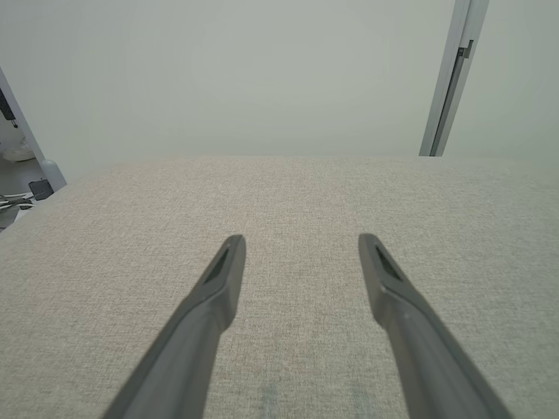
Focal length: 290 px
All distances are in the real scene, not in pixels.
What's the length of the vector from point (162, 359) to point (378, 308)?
~6cm
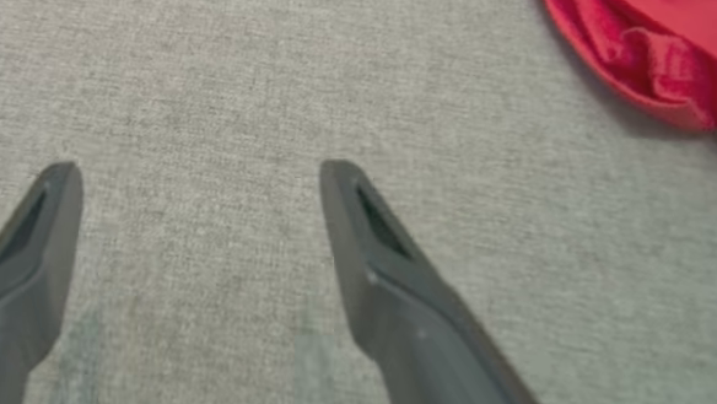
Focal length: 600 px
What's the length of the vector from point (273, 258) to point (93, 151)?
~5cm
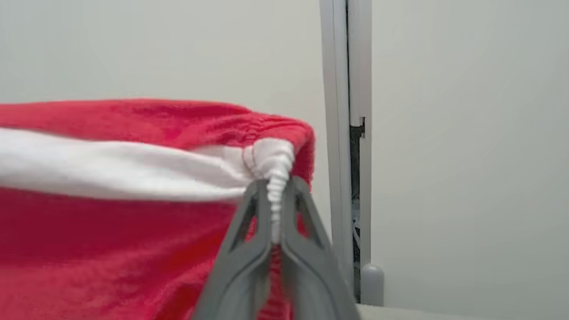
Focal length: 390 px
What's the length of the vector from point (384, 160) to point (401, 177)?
~4cm
